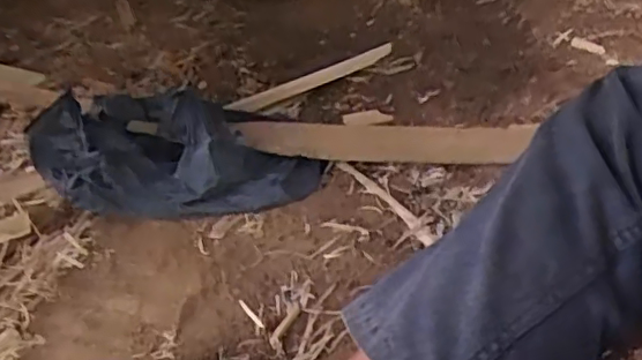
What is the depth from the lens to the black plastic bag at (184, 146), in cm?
76.5
